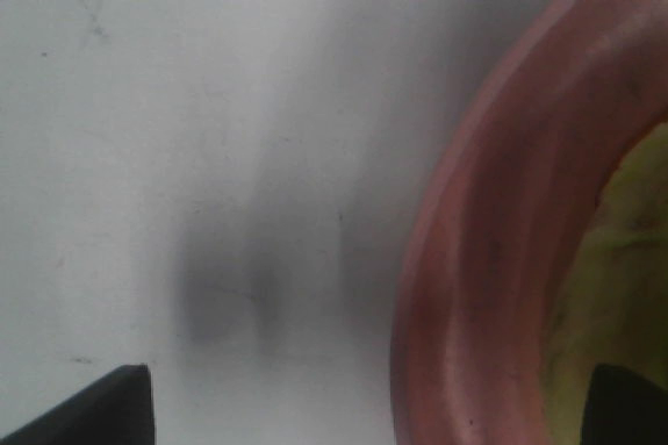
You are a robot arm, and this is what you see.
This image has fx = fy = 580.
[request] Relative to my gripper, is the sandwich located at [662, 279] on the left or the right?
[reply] My answer: right.
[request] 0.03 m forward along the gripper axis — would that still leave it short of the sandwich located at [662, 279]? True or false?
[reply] False.
